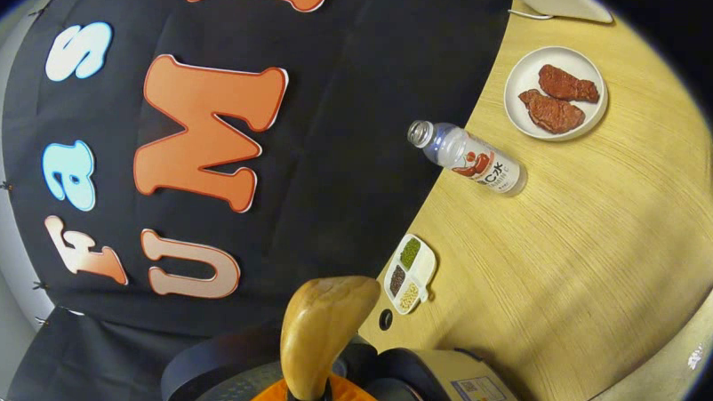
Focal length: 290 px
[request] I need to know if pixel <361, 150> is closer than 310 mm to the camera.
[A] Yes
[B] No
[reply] B
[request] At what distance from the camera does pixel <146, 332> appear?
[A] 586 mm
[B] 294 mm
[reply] A
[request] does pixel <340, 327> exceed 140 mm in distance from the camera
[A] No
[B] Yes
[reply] A
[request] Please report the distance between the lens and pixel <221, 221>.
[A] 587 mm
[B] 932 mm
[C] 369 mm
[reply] A
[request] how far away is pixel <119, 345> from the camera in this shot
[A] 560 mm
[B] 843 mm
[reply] A
